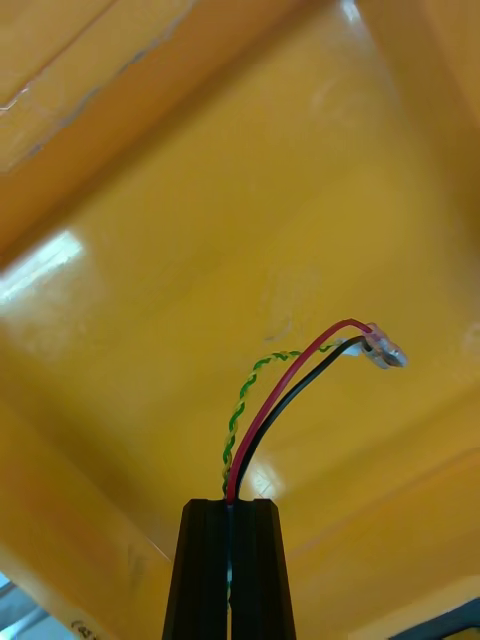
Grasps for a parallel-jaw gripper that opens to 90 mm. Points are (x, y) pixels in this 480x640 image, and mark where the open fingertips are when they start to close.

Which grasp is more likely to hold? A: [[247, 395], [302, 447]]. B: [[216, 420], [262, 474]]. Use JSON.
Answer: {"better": "B", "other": "misses"}

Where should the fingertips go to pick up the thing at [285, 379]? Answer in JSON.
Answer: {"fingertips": [[218, 480], [309, 366]]}

